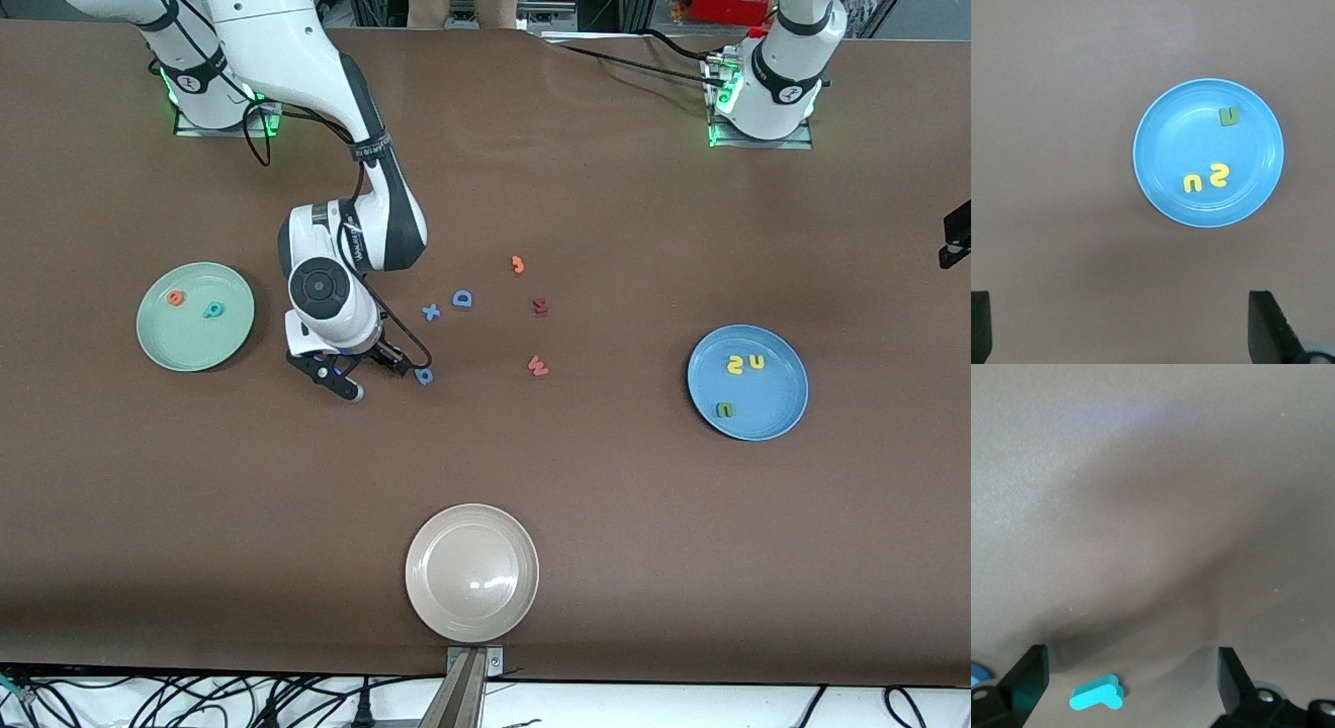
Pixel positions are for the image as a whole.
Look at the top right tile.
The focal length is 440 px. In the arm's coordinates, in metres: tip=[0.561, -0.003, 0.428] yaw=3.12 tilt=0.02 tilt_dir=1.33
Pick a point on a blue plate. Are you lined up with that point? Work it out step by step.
Blue plate: at (1157, 170)
Spot straight below the gripper: (1142, 148)
Offset right in the image ~ 0.019 m
Offset up in the image ~ -0.031 m
Image right, in the arm's axes = (cos(yaw), sin(yaw)) = (cos(3.12), sin(3.12)) = (-1.000, 0.022)
Image up, in the arm's axes = (-sin(yaw), cos(yaw)) = (-0.022, -1.000)
Move = offset right * image right + offset up * image up = 0.019 * (-1.000, 0.022) + (-0.031) * (-0.022, -1.000) = (-0.018, 0.031) m
New position = tip + move = (0.561, -0.003) + (-0.018, 0.031) = (0.543, 0.028) m
Distance to move = sqrt((-0.018)**2 + 0.031**2) = 0.036 m
Lined up (within 0.02 m)? 0.036 >= 0.02, so no
